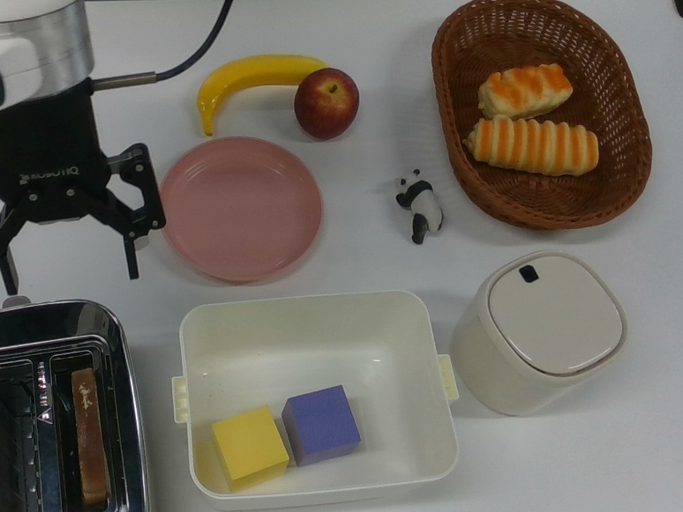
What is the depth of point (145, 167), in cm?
54.3
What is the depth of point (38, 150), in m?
0.497
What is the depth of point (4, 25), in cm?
44.0
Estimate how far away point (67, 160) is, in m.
0.509
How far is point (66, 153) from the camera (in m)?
0.506
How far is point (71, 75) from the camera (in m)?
0.476
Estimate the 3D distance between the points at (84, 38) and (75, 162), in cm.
7.9
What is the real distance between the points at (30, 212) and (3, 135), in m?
0.069
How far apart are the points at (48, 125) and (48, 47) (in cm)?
5.1
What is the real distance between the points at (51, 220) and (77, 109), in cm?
9.5
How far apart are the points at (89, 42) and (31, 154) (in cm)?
7.9
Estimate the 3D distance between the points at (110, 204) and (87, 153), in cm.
5.5
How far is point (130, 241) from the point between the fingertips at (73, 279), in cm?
6.1
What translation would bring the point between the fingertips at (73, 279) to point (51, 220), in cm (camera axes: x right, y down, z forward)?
-0.7, -4.1, -4.7
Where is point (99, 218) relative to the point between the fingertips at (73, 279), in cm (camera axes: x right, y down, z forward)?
2.8, -4.3, -5.0
